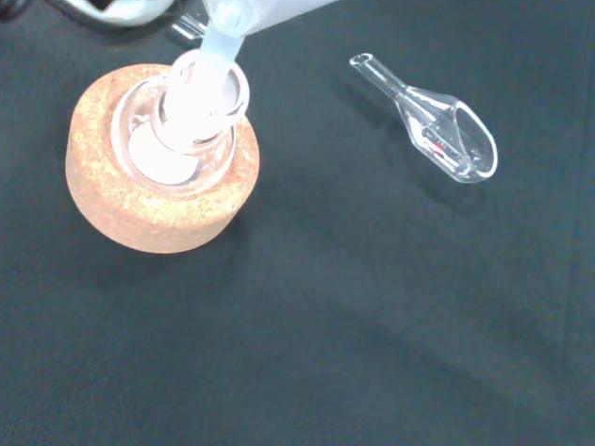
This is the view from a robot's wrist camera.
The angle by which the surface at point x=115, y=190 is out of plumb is 84 deg.
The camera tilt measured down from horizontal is 56 deg.
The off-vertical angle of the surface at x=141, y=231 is 3 deg.
